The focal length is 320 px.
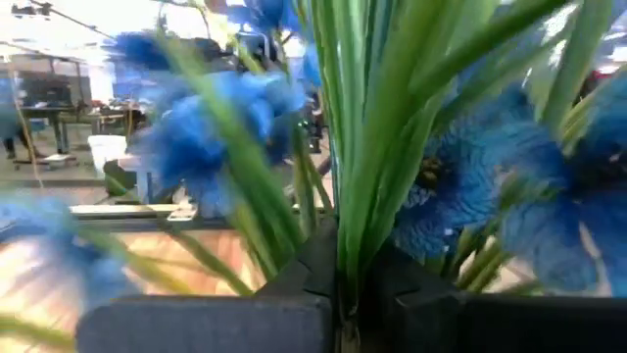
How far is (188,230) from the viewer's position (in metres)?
0.666

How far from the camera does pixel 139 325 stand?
0.113ft

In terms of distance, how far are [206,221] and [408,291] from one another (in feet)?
2.217

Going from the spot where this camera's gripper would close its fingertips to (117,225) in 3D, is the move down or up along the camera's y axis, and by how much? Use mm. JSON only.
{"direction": "down", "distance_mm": 75}

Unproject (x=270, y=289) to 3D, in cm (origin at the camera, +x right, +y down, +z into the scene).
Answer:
(-0.9, 2.1, 6.1)

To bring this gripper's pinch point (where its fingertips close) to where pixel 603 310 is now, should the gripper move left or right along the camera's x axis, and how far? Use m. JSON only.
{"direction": "right", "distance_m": 0.023}

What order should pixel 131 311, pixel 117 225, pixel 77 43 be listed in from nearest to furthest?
pixel 131 311
pixel 117 225
pixel 77 43

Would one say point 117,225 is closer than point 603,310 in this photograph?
No

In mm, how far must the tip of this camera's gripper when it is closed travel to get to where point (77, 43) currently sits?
5570

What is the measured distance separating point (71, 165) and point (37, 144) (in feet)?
1.664

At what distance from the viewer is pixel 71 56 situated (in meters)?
4.274

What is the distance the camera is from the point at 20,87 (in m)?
4.294

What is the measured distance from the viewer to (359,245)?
0.273ft

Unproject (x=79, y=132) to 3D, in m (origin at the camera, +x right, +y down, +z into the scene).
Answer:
(-3.415, -0.677, 4.553)

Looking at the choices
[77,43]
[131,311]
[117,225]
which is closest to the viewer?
[131,311]

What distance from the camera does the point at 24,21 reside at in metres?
4.101

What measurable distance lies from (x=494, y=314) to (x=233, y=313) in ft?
0.095

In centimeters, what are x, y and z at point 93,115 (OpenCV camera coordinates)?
(-315.5, -91.5, 446.9)

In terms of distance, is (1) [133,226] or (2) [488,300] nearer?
(2) [488,300]

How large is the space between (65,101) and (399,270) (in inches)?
227.46

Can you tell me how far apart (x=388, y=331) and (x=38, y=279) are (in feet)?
1.968

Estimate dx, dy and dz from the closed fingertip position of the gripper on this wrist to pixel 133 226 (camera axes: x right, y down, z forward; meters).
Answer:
(-0.388, 0.079, 0.546)

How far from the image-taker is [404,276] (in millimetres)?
67

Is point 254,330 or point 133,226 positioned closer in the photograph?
point 254,330

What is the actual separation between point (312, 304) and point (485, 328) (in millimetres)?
20

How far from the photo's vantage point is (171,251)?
57.1 cm

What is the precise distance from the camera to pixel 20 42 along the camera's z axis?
4.150 m
